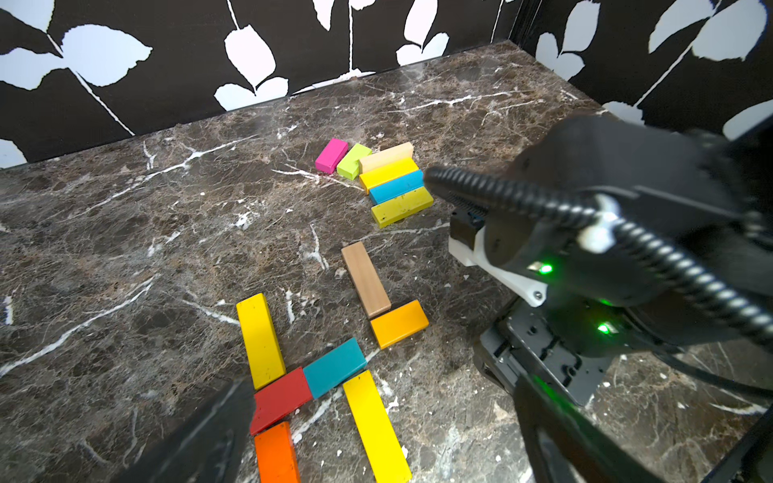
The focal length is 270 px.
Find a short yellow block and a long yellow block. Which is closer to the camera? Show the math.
Short yellow block: at (401, 323), depth ≈ 30.0 cm
Long yellow block: at (371, 418), depth ≈ 25.5 cm
Compare the depths: 25.5 < 30.0
Answer: long yellow block
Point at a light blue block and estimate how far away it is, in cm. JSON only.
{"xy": [342, 363], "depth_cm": 27.8}
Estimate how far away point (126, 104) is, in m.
0.457
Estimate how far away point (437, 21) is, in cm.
60.5
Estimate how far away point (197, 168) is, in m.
0.429
